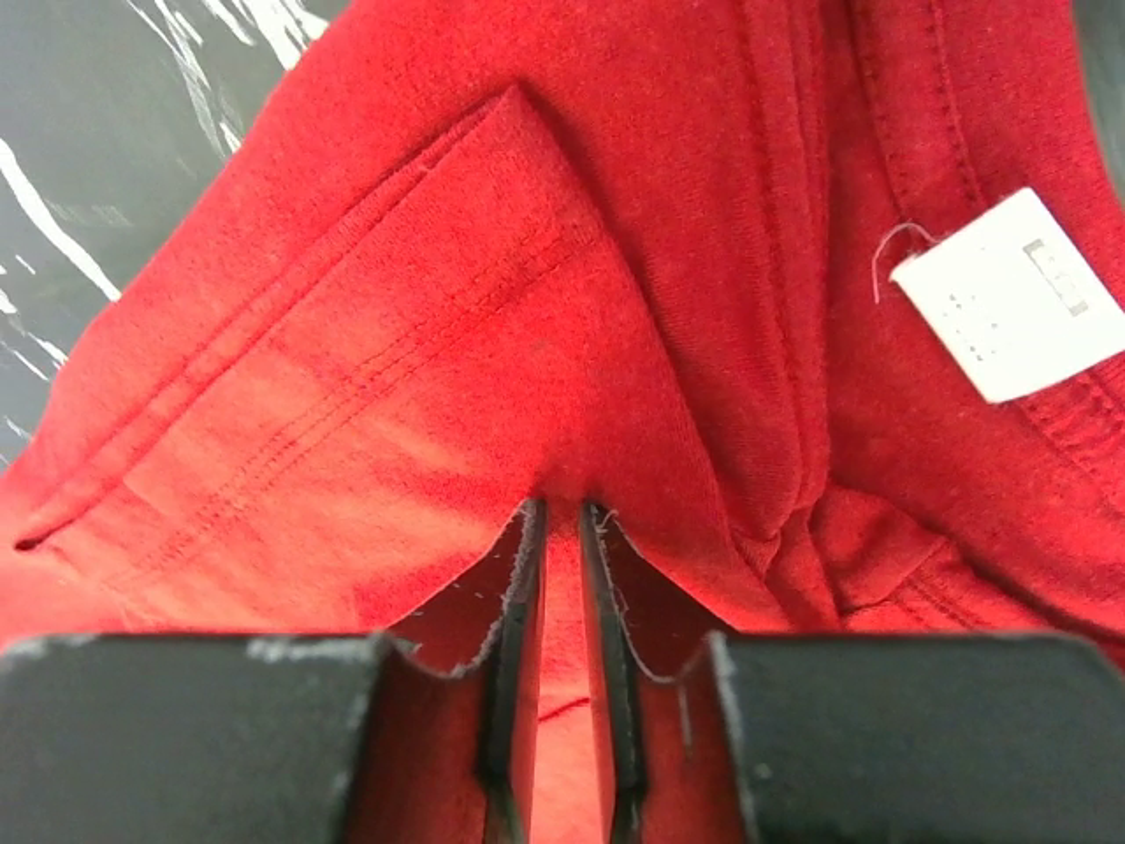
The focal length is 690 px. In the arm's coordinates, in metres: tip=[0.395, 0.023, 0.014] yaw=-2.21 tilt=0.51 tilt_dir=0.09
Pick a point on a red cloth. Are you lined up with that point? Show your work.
Red cloth: at (517, 250)
Going straight down, the gripper lands at: (570, 505)
Gap right in the image ≈ -0.010 m
Gap up in the image ≈ 0.056 m
Image right, in the arm's axes = (cos(yaw), sin(yaw)) = (cos(-2.21), sin(-2.21)) = (-0.597, -0.803)
Image up, in the arm's axes = (-sin(yaw), cos(yaw)) = (0.803, -0.597)
Move = gap right × image right + gap up × image up = -0.010 × (-0.597, -0.803) + 0.056 × (0.803, -0.597) = (0.051, -0.025) m
Target = tip + move = (0.395, 0.023) + (0.051, -0.025) = (0.446, -0.002) m
Length of the move = √(0.051² + (-0.025)²) = 0.057 m
Lined up (within 0.02 m)? 0.057 ≥ 0.02, so no
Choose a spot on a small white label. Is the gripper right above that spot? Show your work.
Small white label: at (1006, 291)
Going straight down, the gripper lands at: (570, 505)
Gap right in the image ≈ 0.071 m
Gap up in the image ≈ 0.057 m
Image right, in the arm's axes = (cos(yaw), sin(yaw)) = (cos(-2.21), sin(-2.21)) = (-0.597, -0.803)
Image up, in the arm's axes = (-sin(yaw), cos(yaw)) = (0.803, -0.597)
Move = gap right × image right + gap up × image up = 0.071 × (-0.597, -0.803) + 0.057 × (0.803, -0.597) = (0.003, -0.091) m
Target = tip + move = (0.395, 0.023) + (0.003, -0.091) = (0.398, -0.068) m
Length of the move = √(0.003² + (-0.091)²) = 0.091 m
Lined up (within 0.02 m)? 0.091 ≥ 0.02, so no
